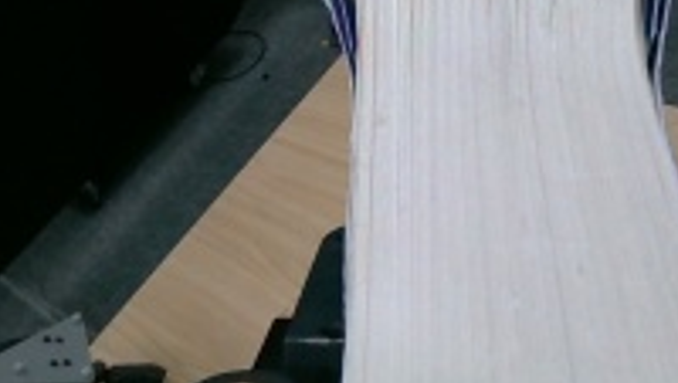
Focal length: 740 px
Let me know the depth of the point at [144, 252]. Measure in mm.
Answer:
Close to 1652 millimetres.
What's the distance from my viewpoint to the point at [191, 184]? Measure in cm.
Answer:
Roughly 173.8 centimetres.
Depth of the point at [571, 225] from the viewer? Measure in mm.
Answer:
Depth: 85 millimetres.
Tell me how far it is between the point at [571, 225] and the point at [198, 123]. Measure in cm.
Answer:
Close to 183.2 centimetres.
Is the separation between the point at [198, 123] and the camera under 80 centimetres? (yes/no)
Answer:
No.
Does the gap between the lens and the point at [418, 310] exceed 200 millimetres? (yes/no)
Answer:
No.
